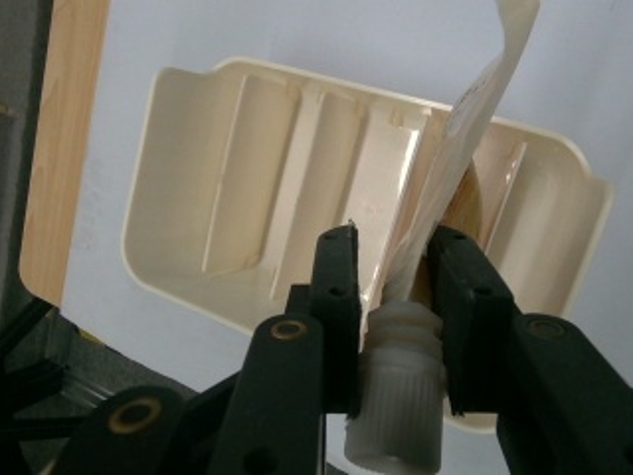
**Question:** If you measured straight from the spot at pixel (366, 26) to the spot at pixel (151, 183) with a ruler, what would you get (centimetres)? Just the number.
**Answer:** 16.8

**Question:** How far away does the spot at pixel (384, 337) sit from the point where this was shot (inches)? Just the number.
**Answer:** 3.4

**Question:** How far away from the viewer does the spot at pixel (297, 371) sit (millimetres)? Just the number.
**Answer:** 65

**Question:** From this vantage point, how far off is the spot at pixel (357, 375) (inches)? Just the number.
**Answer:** 3.2

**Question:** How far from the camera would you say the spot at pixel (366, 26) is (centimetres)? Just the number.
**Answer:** 27.8

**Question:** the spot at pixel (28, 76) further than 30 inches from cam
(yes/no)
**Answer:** Yes.

